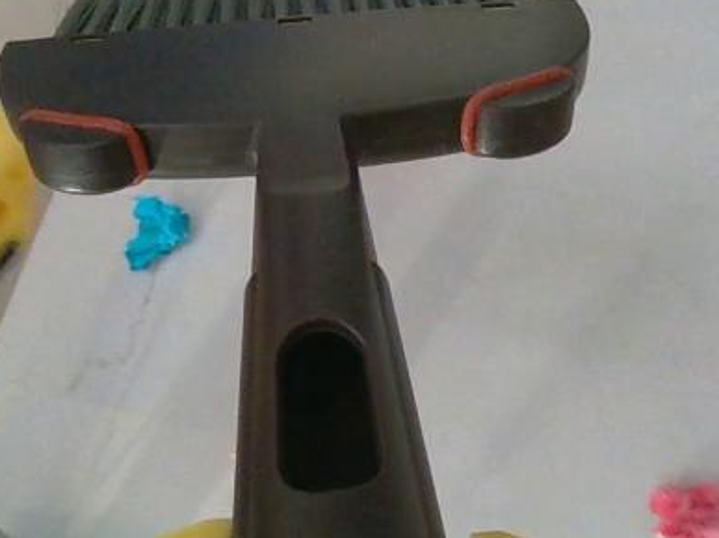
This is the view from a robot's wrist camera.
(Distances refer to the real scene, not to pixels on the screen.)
The vector from pixel <705, 134> to pixel <409, 479> has a length of 10.8 inches.
Of pixel <409, 479> and pixel <353, 51>, the camera is farther from pixel <353, 51>.
Between pixel <625, 449> and pixel <197, 353>, the one lying at greater depth is pixel <197, 353>.
